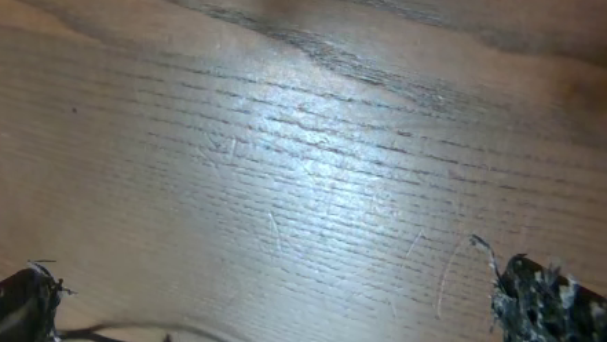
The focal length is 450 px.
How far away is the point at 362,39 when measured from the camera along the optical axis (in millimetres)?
119

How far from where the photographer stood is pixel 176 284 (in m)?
0.21

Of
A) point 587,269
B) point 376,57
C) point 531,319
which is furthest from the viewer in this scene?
point 587,269

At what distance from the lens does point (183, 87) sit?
0.469 feet

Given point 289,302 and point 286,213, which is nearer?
point 286,213

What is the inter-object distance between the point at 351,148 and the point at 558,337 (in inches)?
2.88

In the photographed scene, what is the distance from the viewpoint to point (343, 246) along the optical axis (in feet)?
0.54

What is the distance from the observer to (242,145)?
0.15m

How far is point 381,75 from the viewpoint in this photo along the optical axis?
0.12 metres

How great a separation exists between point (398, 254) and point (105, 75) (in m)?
0.12

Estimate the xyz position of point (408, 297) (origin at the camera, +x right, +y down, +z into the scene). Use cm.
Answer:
(3.8, 4.6, 16.9)

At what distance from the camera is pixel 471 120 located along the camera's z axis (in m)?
0.12

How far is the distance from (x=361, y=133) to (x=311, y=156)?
0.061 feet

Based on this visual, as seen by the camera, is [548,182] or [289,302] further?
[289,302]

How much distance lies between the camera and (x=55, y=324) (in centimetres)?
27.2

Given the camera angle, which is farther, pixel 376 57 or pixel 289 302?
pixel 289 302

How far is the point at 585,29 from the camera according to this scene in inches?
4.11

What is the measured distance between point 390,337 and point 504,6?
0.431 feet

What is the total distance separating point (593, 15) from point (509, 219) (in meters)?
0.06

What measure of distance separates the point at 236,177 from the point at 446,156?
0.232 ft

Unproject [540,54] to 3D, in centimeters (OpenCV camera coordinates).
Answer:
(5.6, -2.8, 11.0)

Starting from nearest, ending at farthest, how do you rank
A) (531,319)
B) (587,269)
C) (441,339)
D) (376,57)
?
(531,319) → (376,57) → (587,269) → (441,339)

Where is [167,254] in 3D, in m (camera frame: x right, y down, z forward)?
(-0.061, 0.037, 0.197)
